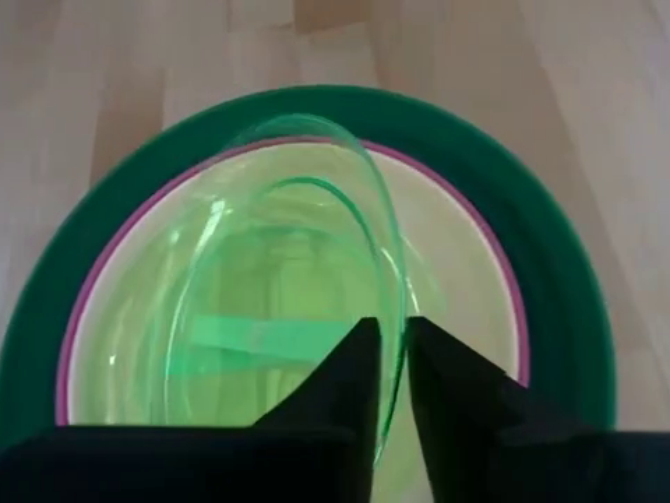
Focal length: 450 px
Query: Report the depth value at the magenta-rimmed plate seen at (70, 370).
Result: 191 mm.
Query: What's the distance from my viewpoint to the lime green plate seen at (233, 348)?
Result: Its depth is about 195 mm.
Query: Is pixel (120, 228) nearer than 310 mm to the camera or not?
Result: yes
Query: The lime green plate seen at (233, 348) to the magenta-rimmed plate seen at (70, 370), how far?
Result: I'd say 68 mm.
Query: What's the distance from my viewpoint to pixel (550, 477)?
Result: Depth: 43 mm.
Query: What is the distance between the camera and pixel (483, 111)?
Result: About 248 mm from the camera.
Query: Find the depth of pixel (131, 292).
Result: It's about 204 mm away.
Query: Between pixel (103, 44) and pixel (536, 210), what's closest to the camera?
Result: Pixel (536, 210).
